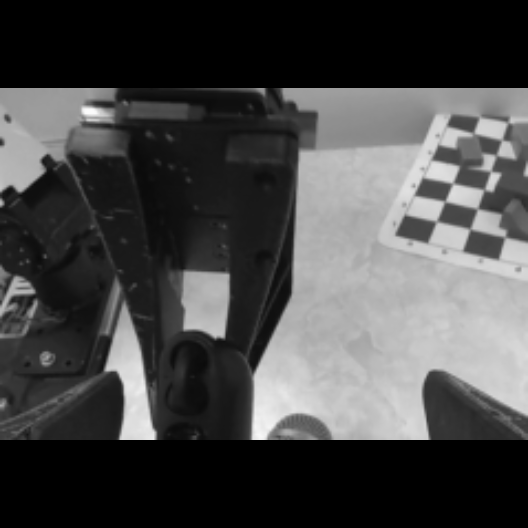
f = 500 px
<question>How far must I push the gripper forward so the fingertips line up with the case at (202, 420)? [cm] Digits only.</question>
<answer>0.9</answer>
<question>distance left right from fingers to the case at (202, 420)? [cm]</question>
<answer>left 2.7</answer>
